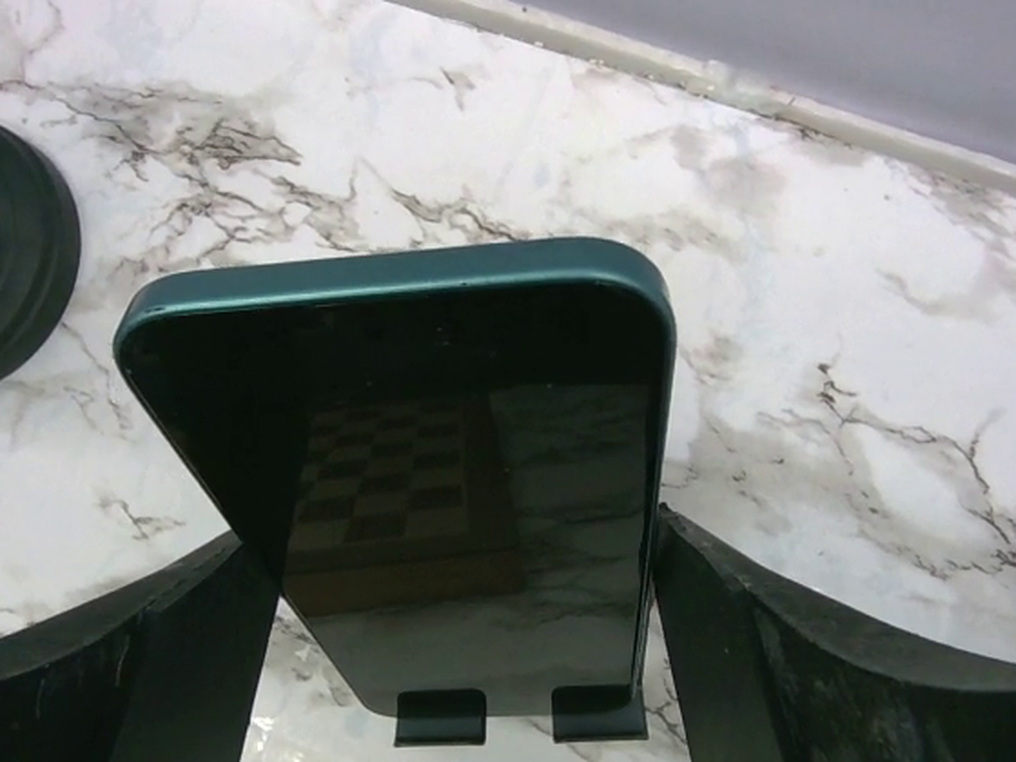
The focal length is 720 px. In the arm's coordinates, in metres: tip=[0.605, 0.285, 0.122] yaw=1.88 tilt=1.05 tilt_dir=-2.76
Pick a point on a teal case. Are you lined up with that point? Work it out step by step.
Teal case: at (454, 450)
Going straight down, the gripper lands at: (465, 529)
Gap right in the image ≈ 0.006 m
Gap up in the image ≈ 0.010 m
Image right, in the arm's axes = (cos(yaw), sin(yaw)) = (cos(1.88), sin(1.88)) = (-0.304, 0.953)
Image up, in the arm's axes = (-sin(yaw), cos(yaw)) = (-0.953, -0.304)
Move = gap right × image right + gap up × image up = 0.006 × (-0.304, 0.953) + 0.010 × (-0.953, -0.304) = (-0.011, 0.003) m
New position = tip + move = (0.605, 0.285) + (-0.011, 0.003) = (0.594, 0.288) m
Distance to move = √((-0.011)² + 0.003²) = 0.011 m
Lined up (within 0.02 m)? 0.011 < 0.02, so yes
